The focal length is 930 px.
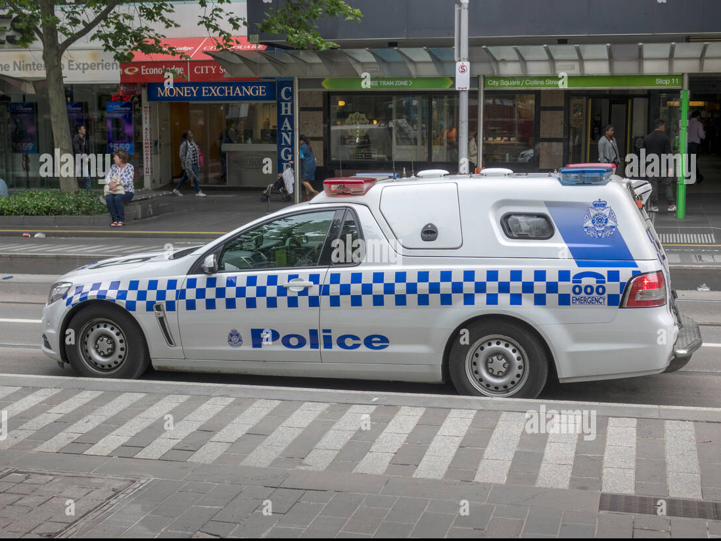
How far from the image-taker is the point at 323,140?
83.0ft

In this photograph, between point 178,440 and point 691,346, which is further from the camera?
point 691,346

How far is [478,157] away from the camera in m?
19.1

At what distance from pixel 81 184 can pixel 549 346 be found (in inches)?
929

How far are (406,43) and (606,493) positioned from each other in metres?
18.7

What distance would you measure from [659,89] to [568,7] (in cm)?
365

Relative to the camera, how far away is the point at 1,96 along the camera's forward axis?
29198 mm

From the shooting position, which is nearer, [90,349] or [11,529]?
[11,529]

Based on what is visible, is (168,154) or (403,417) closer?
(403,417)

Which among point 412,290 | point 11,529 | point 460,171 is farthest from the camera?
point 460,171

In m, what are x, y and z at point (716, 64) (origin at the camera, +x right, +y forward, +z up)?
(6.91, 17.96, 3.99)

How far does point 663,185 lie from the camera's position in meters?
23.0

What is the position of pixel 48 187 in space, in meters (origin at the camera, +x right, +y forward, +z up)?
(-9.68, 28.88, 2.57)

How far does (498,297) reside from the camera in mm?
6659

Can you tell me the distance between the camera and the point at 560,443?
5.60 meters

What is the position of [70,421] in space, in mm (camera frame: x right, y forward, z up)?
(-1935, 6184, -1009)

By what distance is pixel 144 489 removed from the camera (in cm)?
499

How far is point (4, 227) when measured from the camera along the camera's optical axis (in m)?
19.6

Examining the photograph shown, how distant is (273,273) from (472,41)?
15498 millimetres

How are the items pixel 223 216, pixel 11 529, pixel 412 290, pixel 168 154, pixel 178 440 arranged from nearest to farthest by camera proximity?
pixel 11 529
pixel 178 440
pixel 412 290
pixel 223 216
pixel 168 154

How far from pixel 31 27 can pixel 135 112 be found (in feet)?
26.1

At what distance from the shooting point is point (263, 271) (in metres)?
7.22
